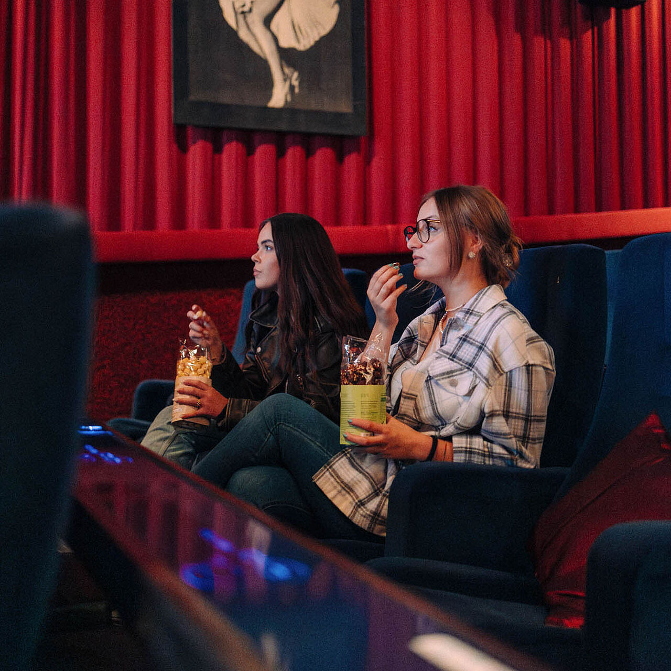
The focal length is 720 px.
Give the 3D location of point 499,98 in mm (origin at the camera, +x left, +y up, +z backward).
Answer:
(-863, 1247, -3812)

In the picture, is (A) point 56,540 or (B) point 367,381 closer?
(A) point 56,540

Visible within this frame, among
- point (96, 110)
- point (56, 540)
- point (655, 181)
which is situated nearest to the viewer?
point (56, 540)

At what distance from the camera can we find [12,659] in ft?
0.66

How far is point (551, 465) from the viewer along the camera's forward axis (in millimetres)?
1454

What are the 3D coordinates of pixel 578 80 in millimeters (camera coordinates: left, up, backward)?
(-1297, 1358, -3863)

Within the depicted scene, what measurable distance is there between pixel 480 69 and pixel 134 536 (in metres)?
3.81

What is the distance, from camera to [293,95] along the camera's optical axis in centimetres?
339

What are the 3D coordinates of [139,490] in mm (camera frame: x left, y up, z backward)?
(137, -108, -506)

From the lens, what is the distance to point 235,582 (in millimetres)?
293

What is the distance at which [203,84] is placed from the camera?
3.26 m

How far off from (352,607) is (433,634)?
0.13 feet

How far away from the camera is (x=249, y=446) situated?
148 cm

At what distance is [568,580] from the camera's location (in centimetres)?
98

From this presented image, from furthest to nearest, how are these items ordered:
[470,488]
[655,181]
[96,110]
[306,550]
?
[655,181]
[96,110]
[470,488]
[306,550]

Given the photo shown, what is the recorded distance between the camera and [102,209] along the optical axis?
3168 millimetres

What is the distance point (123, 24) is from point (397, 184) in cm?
147

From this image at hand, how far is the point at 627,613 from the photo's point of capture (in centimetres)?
73

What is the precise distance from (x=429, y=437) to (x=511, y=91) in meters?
2.93

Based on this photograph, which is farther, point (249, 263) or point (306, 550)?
point (249, 263)

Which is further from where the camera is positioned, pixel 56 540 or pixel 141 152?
pixel 141 152

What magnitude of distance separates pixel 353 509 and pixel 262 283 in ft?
2.81

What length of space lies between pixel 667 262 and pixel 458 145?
2.67m
